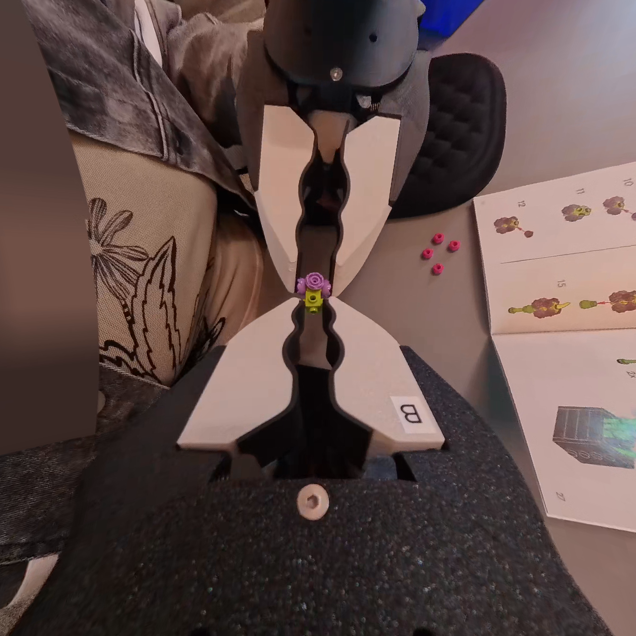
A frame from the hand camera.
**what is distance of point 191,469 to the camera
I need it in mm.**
~58 millimetres

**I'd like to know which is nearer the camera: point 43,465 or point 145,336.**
point 43,465

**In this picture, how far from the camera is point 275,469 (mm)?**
~198 millimetres

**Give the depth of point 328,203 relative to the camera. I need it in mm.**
~196 millimetres

